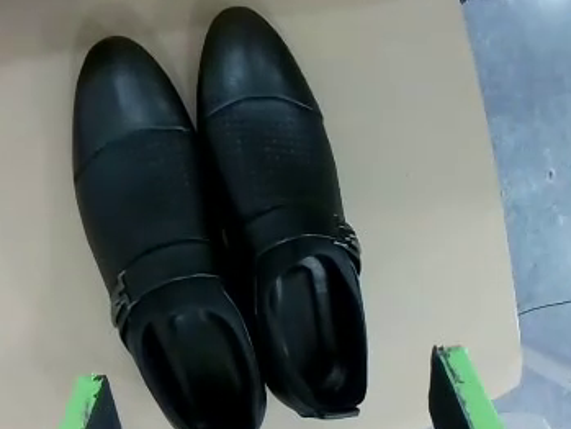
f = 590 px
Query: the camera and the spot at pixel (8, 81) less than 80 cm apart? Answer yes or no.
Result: yes
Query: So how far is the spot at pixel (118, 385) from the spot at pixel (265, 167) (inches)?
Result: approx. 7.9 in
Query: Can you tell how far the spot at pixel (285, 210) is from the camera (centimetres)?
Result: approx. 34.1 cm
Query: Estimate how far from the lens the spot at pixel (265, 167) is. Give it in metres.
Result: approx. 0.355 m
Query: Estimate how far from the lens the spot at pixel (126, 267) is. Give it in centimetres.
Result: approx. 33.5 cm
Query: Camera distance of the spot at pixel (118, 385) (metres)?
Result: approx. 0.418 m
